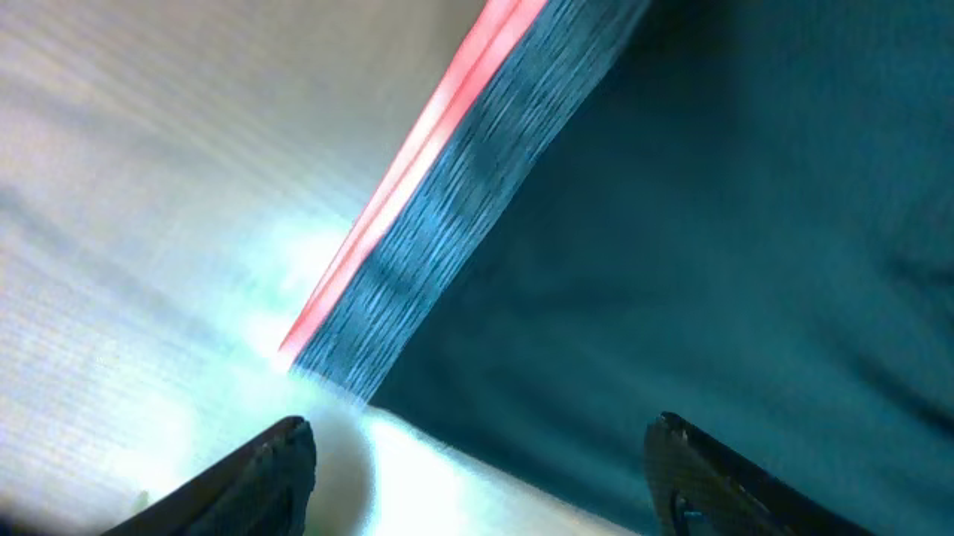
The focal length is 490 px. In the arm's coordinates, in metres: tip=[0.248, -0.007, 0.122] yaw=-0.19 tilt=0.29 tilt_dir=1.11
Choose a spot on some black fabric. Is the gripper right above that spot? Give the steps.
Black fabric: pixel (704, 277)
Spot straight below the gripper: (458, 289)
Offset right in the image: about 0.118 m
Offset up in the image: about 0.005 m
Image right, in the arm's axes = (cos(yaw), sin(yaw)) = (cos(-0.19), sin(-0.19)) = (0.982, -0.189)
Image up, in the arm's axes = (-sin(yaw), cos(yaw)) = (0.189, 0.982)
Move = offset right * image right + offset up * image up = 0.118 * (0.982, -0.189) + 0.005 * (0.189, 0.982) = (0.117, -0.017) m
Goal = tip + move = (0.248, -0.007) + (0.117, -0.017) = (0.365, -0.024) m
Distance to move = sqrt(0.117^2 + (-0.017)^2) = 0.118 m
Lined up (within 0.02 m)? 0.118 >= 0.02, so no
